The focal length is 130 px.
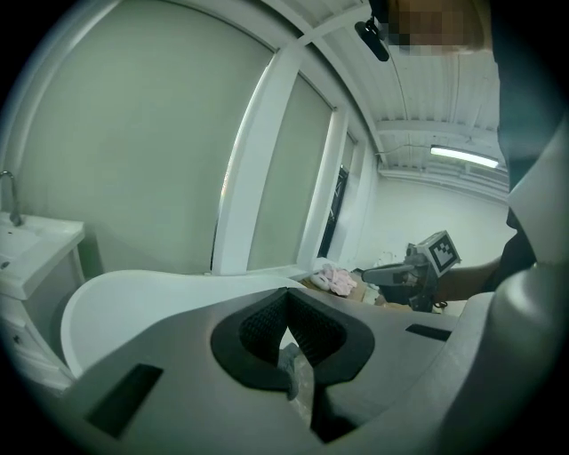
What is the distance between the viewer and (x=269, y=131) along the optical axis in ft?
2.801

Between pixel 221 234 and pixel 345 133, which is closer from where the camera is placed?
pixel 221 234

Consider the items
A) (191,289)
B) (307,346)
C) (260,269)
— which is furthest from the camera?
(260,269)

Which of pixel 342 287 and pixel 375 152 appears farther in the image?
pixel 375 152

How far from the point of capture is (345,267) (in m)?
2.650

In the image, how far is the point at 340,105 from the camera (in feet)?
4.754

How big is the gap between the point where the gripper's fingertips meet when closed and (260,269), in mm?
1335

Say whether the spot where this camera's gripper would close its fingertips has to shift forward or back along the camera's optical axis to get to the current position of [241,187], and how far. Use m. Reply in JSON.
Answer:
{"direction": "forward", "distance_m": 0.725}

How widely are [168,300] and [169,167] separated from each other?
0.795 meters

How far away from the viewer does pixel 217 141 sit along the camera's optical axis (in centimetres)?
79.5

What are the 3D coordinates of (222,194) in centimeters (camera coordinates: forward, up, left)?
(92.8, 22.4, 46.2)

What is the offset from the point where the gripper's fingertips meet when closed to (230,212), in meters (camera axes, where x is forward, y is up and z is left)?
(0.720, 0.128, 0.361)

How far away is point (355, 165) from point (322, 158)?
1067 millimetres

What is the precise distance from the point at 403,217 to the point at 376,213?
0.650m

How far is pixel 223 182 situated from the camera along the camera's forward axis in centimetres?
91.1

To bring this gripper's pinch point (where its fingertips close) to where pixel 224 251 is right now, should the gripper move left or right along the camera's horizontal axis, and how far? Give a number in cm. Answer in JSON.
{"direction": "left", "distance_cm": 42.4}

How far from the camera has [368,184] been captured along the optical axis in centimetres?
246.2

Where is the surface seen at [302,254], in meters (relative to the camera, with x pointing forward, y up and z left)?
(1.687, -0.389, -0.223)

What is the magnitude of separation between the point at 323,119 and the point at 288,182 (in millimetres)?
1026

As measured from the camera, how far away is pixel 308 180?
1.508 meters

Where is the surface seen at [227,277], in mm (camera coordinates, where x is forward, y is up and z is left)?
(876, -381, 414)

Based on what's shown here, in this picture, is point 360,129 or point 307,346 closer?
point 307,346

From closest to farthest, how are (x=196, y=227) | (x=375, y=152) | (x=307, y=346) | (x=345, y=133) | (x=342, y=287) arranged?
(x=307, y=346), (x=196, y=227), (x=342, y=287), (x=345, y=133), (x=375, y=152)

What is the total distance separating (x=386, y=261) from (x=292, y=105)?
324.8 centimetres

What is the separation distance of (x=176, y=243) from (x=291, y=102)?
1.601 metres

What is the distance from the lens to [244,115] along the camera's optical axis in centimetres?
85.0

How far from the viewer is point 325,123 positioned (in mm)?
1474
